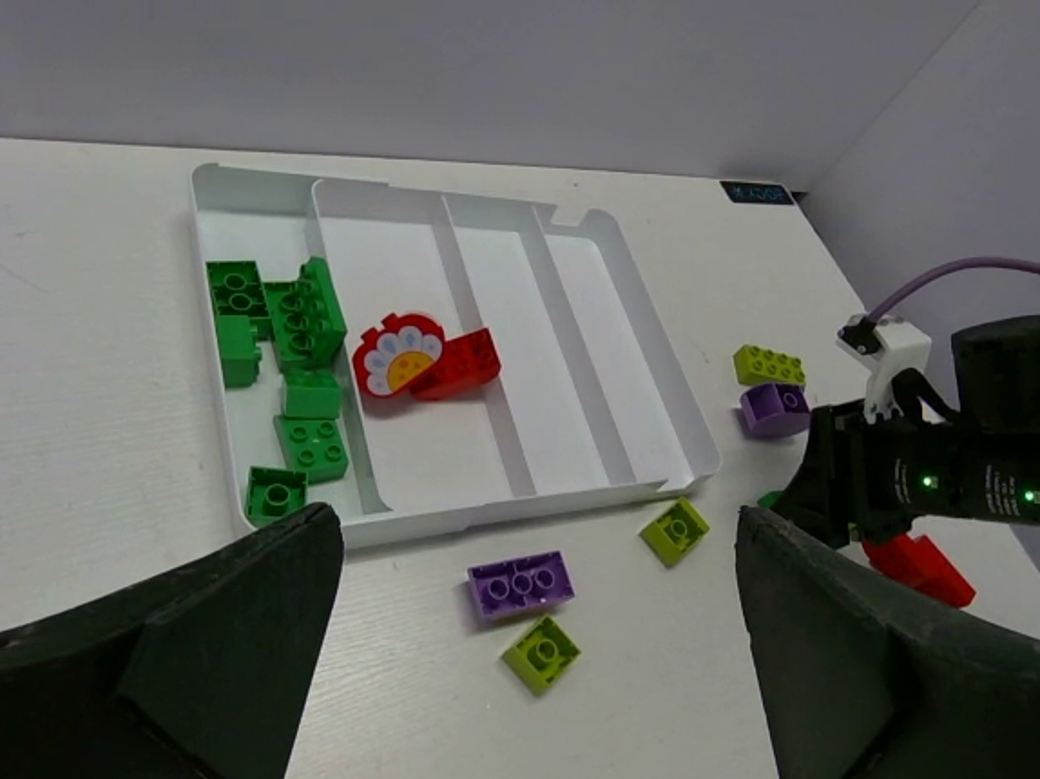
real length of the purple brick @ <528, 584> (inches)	2.5
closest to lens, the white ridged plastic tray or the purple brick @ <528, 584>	purple brick
